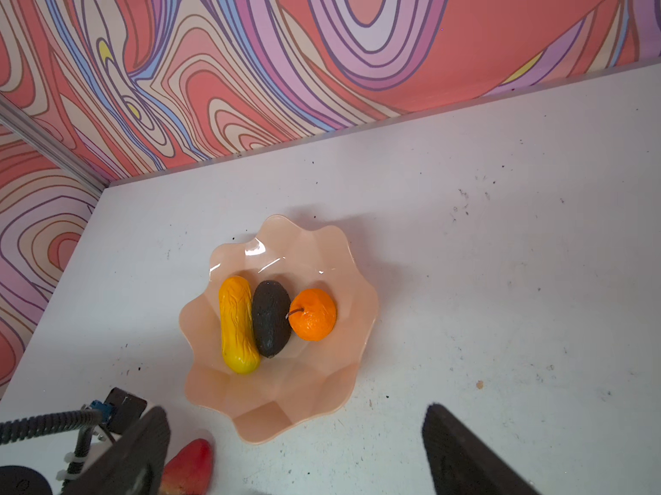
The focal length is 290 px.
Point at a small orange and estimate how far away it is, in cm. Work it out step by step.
Position in the image: (312, 314)
Endpoints: (293, 328), (332, 300)
Apparent size = √((332 − 293)² + (328 − 300)²) = 48 px
Real size ≈ 5.6 cm
Distance = focal length × real size / apparent size = 290 × 5.6 / 48 = 33.8 cm
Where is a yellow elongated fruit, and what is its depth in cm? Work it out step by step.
Position in the image: (240, 355)
Endpoints: (221, 327), (252, 323)
Apparent size = √((252 − 221)² + (327 − 323)²) = 31 px
Real size ≈ 3.9 cm
Distance = focal length × real size / apparent size = 290 × 3.9 / 31 = 36.5 cm
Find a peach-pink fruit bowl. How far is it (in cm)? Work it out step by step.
Position in the image: (301, 385)
Endpoints: (187, 377), (364, 279)
Apparent size = √((364 − 187)² + (377 − 279)²) = 202 px
Real size ≈ 23.8 cm
Distance = focal length × real size / apparent size = 290 × 23.8 / 202 = 34.2 cm
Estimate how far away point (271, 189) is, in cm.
52.7
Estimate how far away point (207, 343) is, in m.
0.383
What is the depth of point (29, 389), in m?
0.528
